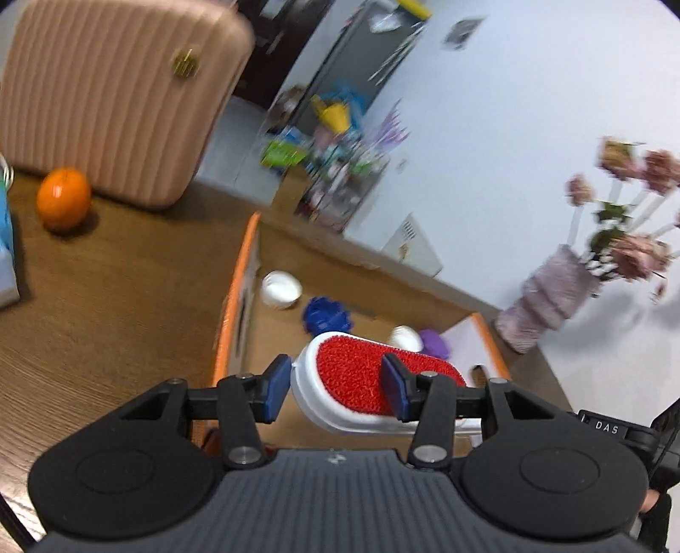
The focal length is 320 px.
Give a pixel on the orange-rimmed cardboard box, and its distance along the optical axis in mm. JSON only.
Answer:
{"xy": [239, 298], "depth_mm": 223}

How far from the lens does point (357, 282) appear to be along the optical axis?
1.227ft

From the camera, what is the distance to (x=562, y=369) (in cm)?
65.9

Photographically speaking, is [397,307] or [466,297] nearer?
[397,307]

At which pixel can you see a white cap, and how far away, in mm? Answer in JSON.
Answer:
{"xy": [281, 289], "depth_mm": 333}

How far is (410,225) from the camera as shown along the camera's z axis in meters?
1.505

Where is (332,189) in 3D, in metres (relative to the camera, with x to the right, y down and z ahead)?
(-0.038, -0.610, 2.004)

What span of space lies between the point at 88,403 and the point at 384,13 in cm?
308.3

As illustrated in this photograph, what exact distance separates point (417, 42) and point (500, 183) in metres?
2.024

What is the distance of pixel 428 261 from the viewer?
1.312 m

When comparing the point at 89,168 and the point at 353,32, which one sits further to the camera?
the point at 353,32

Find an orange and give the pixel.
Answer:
[63, 197]

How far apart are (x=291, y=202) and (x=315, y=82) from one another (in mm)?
1306

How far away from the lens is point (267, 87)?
3754 millimetres

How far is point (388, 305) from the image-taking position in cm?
40.2

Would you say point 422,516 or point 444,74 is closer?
point 422,516

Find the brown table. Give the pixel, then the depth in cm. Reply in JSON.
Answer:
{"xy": [119, 275], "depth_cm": 24.5}

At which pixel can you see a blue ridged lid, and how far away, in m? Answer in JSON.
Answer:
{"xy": [326, 314], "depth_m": 0.337}

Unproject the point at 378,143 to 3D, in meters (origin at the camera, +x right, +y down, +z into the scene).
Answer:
(0.289, -1.023, 2.149)

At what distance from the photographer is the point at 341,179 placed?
6.447ft

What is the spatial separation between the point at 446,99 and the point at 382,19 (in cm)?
133.4

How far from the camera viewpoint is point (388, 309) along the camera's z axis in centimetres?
40.7

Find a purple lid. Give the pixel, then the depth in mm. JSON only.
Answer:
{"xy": [435, 342], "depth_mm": 415}
